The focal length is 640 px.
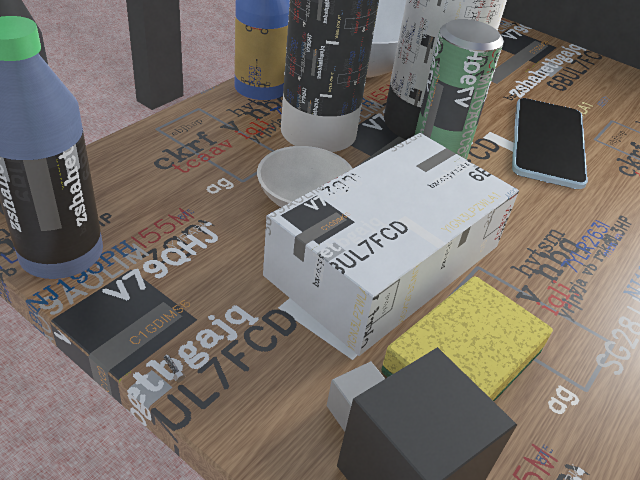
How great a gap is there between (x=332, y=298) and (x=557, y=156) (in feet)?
1.078

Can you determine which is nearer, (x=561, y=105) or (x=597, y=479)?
(x=597, y=479)

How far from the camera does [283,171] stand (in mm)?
566

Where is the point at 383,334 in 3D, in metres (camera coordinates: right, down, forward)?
(0.045, 0.066, 0.448)

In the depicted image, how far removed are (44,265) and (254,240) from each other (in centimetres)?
15.5

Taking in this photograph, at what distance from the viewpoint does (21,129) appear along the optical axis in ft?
1.238

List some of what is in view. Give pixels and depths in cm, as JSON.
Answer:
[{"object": "phone", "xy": [549, 144], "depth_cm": 64.8}, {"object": "bowl", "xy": [298, 172], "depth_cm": 57.2}]

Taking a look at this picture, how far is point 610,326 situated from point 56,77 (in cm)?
42.5

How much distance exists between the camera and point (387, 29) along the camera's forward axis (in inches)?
30.62

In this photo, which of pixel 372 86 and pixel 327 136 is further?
pixel 372 86

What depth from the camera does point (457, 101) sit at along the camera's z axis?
542 millimetres

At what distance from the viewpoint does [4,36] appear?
0.355 m

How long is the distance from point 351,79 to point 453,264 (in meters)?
0.197

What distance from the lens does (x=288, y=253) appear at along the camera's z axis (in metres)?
0.444

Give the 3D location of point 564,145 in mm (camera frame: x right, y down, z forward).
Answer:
(248, -96, 649)

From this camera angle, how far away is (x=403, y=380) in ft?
1.112

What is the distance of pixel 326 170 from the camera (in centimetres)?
57.0

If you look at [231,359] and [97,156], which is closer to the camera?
[231,359]
